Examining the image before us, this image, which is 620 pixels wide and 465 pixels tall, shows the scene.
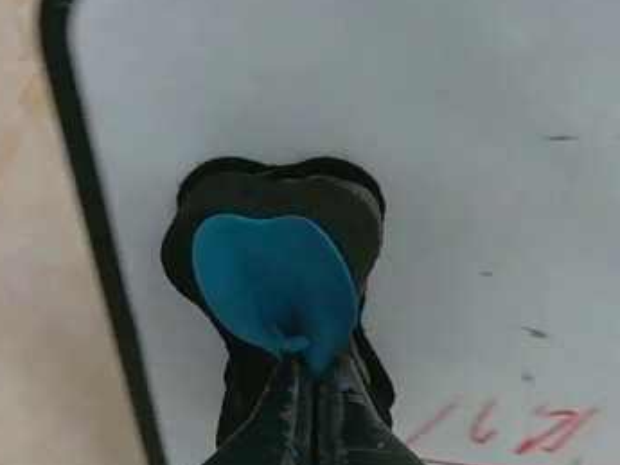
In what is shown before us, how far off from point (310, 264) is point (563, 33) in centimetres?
5.2

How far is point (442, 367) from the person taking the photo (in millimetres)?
156

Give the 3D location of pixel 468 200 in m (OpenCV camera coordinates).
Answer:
(0.027, -0.005, 0.133)

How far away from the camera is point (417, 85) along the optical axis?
124 millimetres

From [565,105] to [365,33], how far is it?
0.110 feet

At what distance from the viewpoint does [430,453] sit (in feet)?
0.56

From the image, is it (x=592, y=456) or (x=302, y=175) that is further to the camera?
(x=592, y=456)

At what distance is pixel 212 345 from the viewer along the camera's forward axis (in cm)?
15.9

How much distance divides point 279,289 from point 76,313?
0.645 ft

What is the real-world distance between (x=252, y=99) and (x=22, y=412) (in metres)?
0.20

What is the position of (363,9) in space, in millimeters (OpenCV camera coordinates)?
(8, -33, 118)

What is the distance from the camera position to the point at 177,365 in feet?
0.53

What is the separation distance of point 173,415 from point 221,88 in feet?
0.26

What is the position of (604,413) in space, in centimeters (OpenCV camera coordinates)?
(6.3, 3.9, 16.2)

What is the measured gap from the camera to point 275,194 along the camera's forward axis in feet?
0.41

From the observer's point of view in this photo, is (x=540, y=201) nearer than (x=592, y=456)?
Yes

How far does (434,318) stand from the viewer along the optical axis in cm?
14.9

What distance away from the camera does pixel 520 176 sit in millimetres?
131

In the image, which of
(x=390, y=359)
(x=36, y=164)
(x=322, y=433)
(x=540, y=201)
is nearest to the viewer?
(x=322, y=433)

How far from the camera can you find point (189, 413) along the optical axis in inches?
6.66

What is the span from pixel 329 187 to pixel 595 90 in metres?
0.04

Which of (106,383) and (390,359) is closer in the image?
(390,359)

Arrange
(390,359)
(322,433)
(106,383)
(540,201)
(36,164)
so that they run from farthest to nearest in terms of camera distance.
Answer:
1. (36,164)
2. (106,383)
3. (390,359)
4. (540,201)
5. (322,433)
